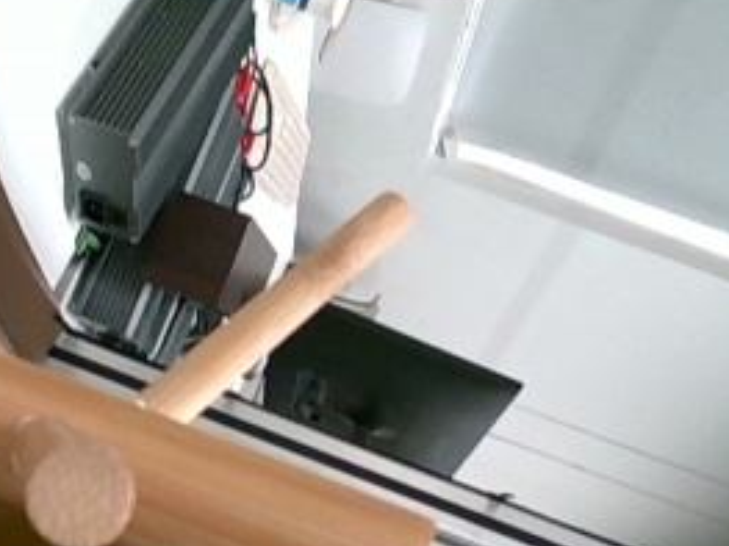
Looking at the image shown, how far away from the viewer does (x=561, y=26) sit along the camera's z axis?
9.542ft

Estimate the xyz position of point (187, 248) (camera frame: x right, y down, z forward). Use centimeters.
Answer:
(-14.3, -1.9, 86.4)

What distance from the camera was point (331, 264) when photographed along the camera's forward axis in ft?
0.711

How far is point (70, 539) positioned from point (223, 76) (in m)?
0.792

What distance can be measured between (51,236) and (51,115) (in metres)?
0.111

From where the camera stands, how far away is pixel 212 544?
0.163m

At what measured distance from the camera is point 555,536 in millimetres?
812

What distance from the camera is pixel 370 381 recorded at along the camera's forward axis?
1.389m

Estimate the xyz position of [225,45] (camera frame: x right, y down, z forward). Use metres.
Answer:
(-0.113, -0.180, 0.882)

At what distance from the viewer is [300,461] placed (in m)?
0.800

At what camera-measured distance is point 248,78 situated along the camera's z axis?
1034 mm

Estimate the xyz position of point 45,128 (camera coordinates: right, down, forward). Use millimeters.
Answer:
(-214, -96, 720)

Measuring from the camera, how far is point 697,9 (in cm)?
276.5

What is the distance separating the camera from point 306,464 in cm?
80.0
